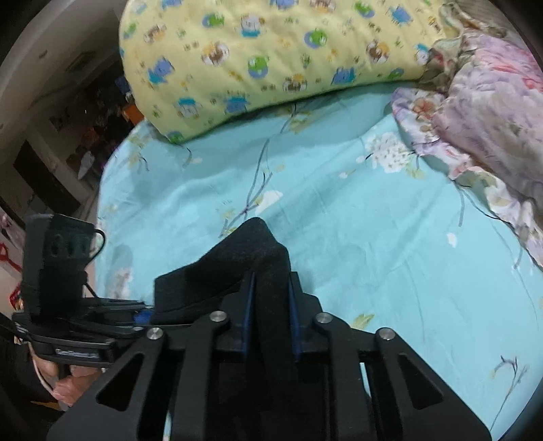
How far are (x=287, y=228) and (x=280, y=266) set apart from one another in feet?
0.219

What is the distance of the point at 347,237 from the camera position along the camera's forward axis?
15.6 centimetres

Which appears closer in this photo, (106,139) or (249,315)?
(249,315)

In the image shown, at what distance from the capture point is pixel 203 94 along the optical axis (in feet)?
0.655

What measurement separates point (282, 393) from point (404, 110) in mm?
280

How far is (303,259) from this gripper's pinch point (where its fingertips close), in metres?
0.041

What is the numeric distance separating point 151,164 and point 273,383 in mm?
283

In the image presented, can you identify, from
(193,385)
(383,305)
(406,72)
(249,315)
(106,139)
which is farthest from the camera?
(106,139)

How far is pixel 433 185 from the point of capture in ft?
0.482

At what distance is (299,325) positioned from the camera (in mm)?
72

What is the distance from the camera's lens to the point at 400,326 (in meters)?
0.108

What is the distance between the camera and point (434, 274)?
0.114 m

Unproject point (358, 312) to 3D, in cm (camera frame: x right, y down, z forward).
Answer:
(6.1, 6.1, 12.5)

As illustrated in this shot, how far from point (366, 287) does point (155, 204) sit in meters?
0.258

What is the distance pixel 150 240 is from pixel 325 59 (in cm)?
29.8

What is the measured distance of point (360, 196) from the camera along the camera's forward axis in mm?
170

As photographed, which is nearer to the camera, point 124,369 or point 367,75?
point 124,369

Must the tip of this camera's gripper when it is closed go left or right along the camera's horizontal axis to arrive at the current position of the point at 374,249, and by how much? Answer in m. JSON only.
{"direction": "right", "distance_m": 0.078}

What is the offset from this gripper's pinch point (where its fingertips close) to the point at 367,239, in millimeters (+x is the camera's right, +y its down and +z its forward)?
(75, -24, 20)

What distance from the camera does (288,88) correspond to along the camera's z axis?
0.210 metres

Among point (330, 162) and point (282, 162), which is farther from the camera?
point (282, 162)

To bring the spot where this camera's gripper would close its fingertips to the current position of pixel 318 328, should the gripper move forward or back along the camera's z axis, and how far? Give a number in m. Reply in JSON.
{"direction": "back", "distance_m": 0.059}

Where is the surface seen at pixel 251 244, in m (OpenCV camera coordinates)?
(-0.010, 0.012, 0.123)

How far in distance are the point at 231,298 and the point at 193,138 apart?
0.250 metres

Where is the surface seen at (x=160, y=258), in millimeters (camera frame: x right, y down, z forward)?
(-123, 39, 211)

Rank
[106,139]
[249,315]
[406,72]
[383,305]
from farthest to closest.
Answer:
[106,139], [406,72], [383,305], [249,315]

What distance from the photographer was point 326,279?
146 mm
